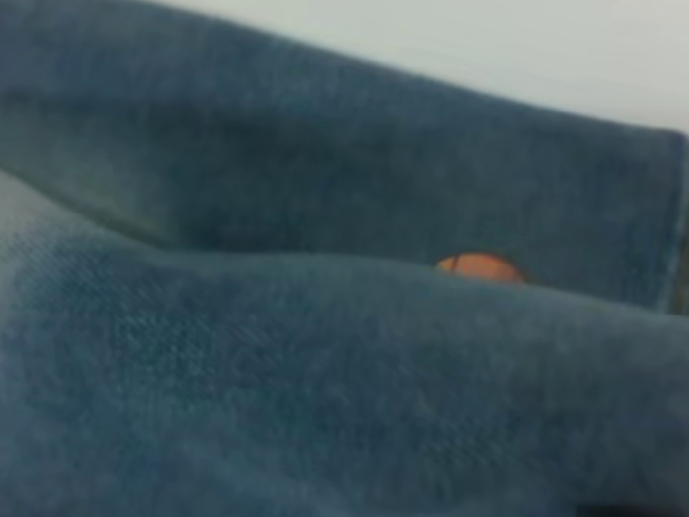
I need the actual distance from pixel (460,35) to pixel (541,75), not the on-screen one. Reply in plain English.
About 25 mm apart.

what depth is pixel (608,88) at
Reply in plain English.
Depth: 267 mm.

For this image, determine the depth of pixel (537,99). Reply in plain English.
Pixel (537,99) sits about 270 mm away.

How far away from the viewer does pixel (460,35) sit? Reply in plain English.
Estimated at 276 mm.

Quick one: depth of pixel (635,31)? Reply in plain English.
Estimated at 270 mm.

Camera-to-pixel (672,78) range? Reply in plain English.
The camera is 266 mm from pixel (672,78).

